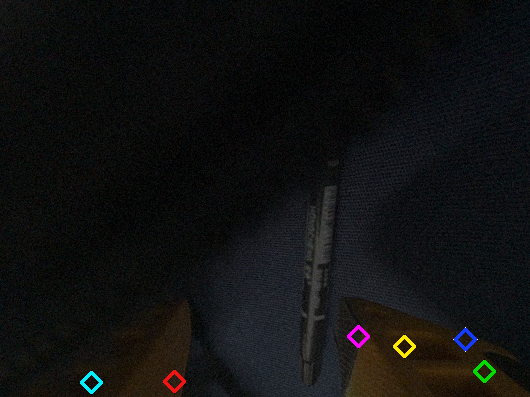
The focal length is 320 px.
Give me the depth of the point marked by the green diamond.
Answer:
5.8 cm
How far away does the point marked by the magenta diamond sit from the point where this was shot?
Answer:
7.8 cm
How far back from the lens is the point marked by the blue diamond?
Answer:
6.9 cm
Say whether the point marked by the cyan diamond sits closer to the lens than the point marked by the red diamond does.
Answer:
Yes
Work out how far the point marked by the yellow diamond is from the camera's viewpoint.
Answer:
7.3 cm
